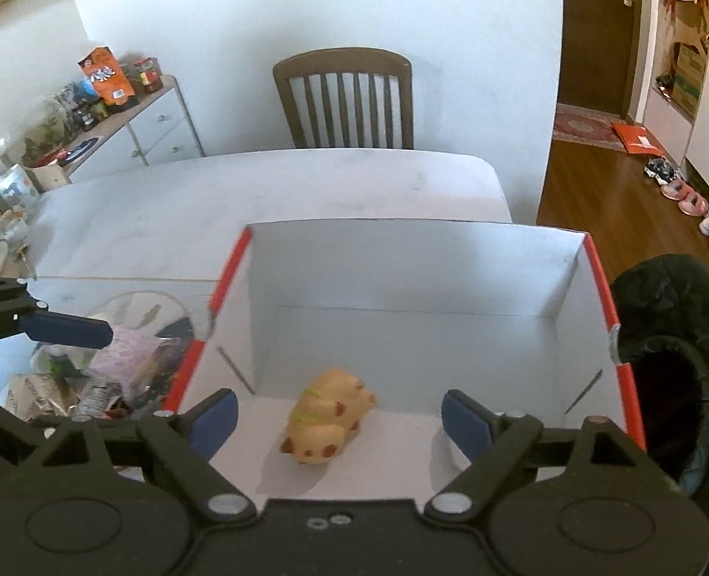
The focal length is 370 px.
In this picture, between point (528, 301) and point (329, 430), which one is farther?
point (528, 301)

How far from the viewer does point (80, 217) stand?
0.572 meters

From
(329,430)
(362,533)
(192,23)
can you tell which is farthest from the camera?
(192,23)

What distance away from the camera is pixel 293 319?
33.9 centimetres

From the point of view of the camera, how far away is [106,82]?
0.858 meters

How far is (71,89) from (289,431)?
1331 millimetres

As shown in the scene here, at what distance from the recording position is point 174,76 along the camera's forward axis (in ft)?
3.352

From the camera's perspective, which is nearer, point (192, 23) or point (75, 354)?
point (75, 354)

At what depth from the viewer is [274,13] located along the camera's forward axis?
846 mm

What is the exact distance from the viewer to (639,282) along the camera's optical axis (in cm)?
37.7

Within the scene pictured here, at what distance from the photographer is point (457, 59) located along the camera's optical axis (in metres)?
0.879

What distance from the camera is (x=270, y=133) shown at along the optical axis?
1.179m

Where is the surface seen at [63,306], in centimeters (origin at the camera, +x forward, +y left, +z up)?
(42.2, 40.9, -1.9)

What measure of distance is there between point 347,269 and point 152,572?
0.899ft

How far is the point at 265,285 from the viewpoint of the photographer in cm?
31.7

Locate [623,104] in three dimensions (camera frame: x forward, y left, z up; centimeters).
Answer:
(184.8, -179.8, 125.4)

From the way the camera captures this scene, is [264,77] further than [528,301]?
Yes

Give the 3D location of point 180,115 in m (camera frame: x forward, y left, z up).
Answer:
(1.099, 0.580, 0.593)

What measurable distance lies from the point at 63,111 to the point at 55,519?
1296 millimetres

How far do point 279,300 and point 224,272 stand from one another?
0.299 ft

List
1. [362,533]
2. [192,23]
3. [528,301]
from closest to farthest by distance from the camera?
[362,533] < [528,301] < [192,23]

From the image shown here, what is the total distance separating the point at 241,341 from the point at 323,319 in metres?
0.085

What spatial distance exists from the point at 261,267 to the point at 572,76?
2.472m
